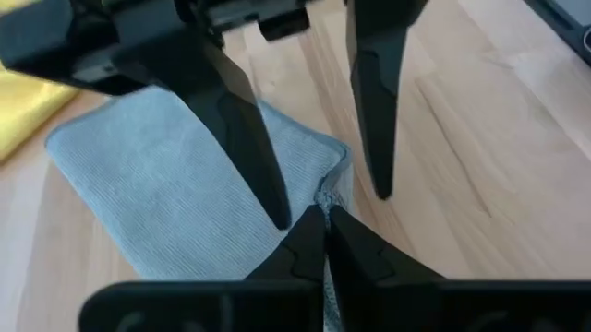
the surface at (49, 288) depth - 20.1 centimeters
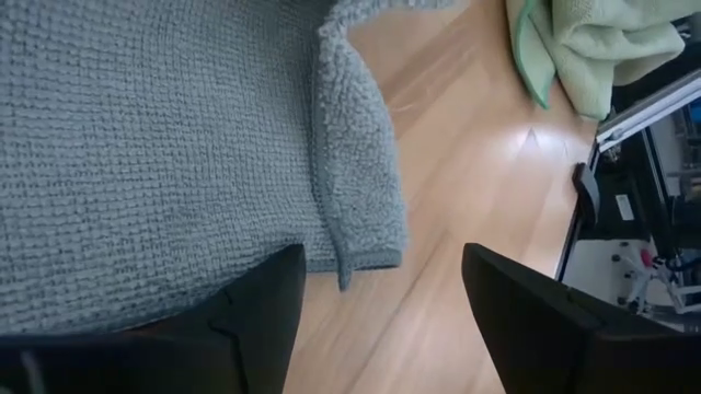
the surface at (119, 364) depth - 3.6 centimeters
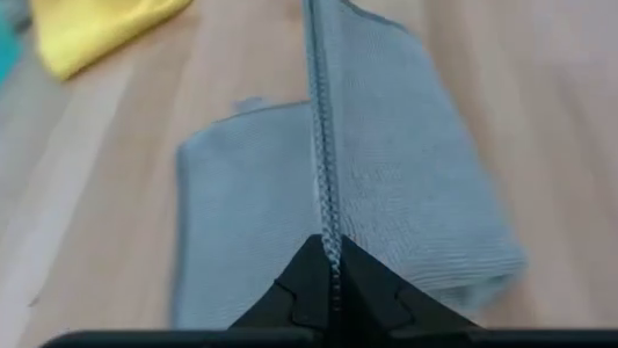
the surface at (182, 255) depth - 20.0 centimeters
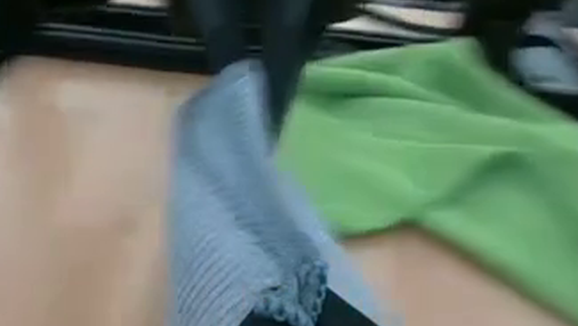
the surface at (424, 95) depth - 39.3 centimeters
